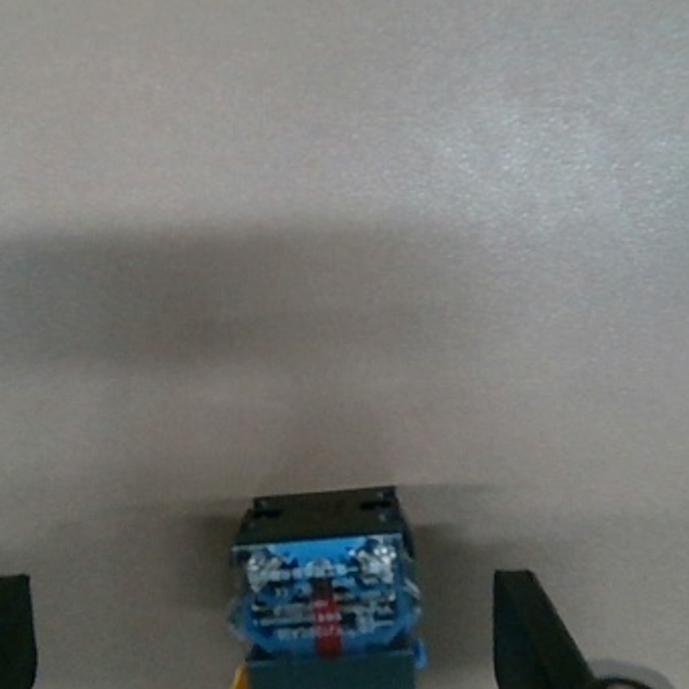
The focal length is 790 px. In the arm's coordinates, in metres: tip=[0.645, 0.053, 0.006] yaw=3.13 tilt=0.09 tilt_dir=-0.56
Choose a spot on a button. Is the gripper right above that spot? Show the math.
Button: at (327, 613)
Where the gripper would land: (262, 586)
Offset right in the image ≈ 0.014 m
Offset up in the image ≈ 0.000 m
Image right, in the arm's axes = (cos(yaw), sin(yaw)) = (cos(3.13), sin(3.13)) = (-1.000, 0.012)
Image up, in the arm's axes = (-sin(yaw), cos(yaw)) = (-0.012, -1.000)
Move = offset right * image right + offset up * image up = 0.014 * (-1.000, 0.012) + 0.000 * (-0.012, -1.000) = (-0.014, 0.000) m
Goal = tip + move = (0.645, 0.053) + (-0.014, 0.000) = (0.631, 0.053) m
Distance to move = sqrt((-0.014)^2 + 0.000^2) = 0.014 m
Lined up (within 0.02 m)? 0.014 < 0.02, so yes
